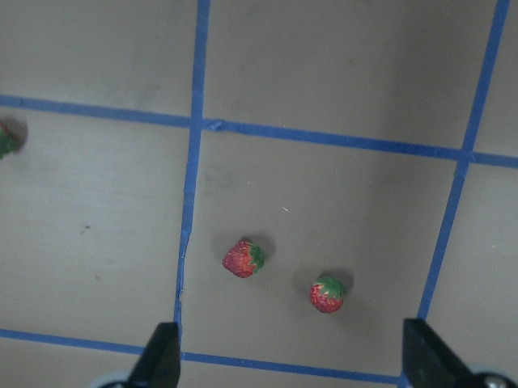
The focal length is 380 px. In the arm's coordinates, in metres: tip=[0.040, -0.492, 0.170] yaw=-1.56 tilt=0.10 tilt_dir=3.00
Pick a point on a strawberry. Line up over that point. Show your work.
Strawberry: pixel (244, 260)
Spot straight below the gripper: (278, 215)
Offset right in the picture ≈ -0.030 m
Offset up in the picture ≈ -0.034 m
Picture right, in the arm's axes = (cos(yaw), sin(yaw)) = (cos(-1.56), sin(-1.56)) = (0.011, -1.000)
Picture up, in the arm's axes = (-sin(yaw), cos(yaw)) = (1.000, 0.011)
Move = offset right × picture right + offset up × picture up = -0.030 × (0.011, -1.000) + (-0.034) × (1.000, 0.011) = (-0.034, 0.030) m
Goal = tip + move = (0.040, -0.492) + (-0.034, 0.030) = (0.006, -0.462) m
Length of the move = √((-0.034)² + 0.030²) = 0.045 m
Lined up before the move (within 0.02 m)? 0.045 ≥ 0.02, so no
